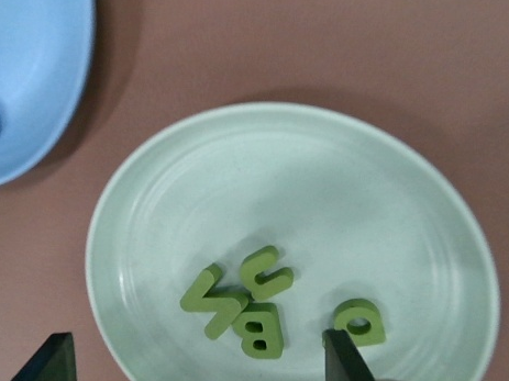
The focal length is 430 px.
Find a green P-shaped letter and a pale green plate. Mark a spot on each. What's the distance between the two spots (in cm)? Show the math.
Green P-shaped letter: at (356, 316), depth ≈ 21.3 cm
Pale green plate: at (366, 223), depth ≈ 20.5 cm
Gap across the image ≈ 4.8 cm
Depth gap = 21.3 − 20.5 = 0.8 cm
Distance = √(gap across the image² + depth gap²) = √(4.8² + 0.8²) = 4.9 cm
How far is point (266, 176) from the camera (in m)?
0.210
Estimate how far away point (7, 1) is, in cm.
21.6
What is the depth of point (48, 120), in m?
0.215
